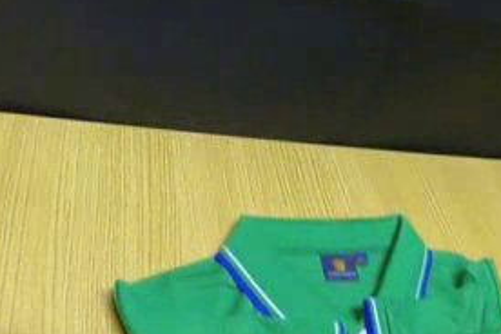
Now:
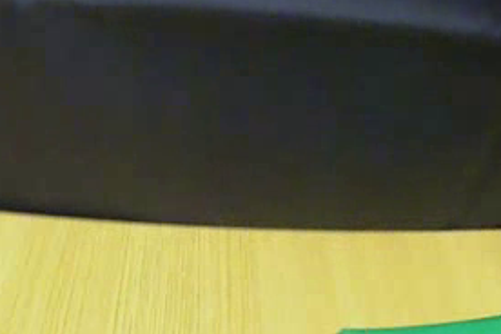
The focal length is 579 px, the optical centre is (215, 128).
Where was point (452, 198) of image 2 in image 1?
[335, 120]
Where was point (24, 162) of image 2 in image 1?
out of view
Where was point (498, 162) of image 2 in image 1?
[376, 93]
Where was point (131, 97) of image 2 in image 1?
[79, 16]
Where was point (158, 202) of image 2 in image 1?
[90, 107]
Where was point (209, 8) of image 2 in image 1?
out of view
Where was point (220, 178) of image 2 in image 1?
[144, 89]
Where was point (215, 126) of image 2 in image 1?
[145, 45]
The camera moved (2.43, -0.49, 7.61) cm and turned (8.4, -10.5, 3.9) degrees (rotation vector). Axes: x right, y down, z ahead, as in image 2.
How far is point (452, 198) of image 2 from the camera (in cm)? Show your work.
In image 1: (335, 120)
Lens distortion: too large to triangulate
Depth by eye: about 39.1 cm
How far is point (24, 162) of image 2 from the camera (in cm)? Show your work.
In image 1: out of view, so can't triangulate
Depth by eye: about 37.1 cm
